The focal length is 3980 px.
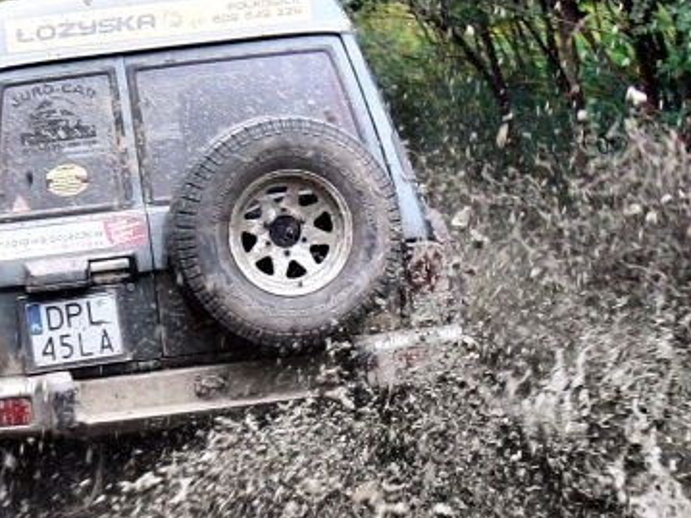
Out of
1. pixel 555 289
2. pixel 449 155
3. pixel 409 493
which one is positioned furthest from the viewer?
pixel 449 155

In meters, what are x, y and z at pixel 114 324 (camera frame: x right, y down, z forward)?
(-0.77, 0.22, 13.21)

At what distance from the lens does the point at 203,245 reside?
12766 mm

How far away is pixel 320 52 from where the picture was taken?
14.0 m

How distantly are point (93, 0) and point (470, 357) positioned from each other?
184 centimetres

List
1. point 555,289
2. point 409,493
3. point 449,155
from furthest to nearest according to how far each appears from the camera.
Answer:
point 449,155, point 555,289, point 409,493

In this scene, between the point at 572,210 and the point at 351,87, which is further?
the point at 572,210

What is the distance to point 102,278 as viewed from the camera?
43.3 feet

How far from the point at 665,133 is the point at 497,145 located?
309 centimetres

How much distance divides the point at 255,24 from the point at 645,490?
2.11m

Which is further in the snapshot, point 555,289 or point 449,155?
point 449,155

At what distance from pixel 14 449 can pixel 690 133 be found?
6.81 meters

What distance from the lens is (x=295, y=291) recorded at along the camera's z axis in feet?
42.2

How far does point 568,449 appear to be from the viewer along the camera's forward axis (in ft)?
46.4

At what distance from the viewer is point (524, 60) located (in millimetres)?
22595

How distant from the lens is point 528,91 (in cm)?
2269

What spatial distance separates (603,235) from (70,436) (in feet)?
19.7

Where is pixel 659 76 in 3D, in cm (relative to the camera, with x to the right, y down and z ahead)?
(160, -93, 2033)

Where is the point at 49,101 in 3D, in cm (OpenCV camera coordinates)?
(-101, -54, 1357)

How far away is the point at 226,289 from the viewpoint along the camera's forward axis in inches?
505

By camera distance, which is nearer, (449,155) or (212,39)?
(212,39)

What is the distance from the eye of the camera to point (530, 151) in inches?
885

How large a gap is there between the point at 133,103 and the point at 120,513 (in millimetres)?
1403
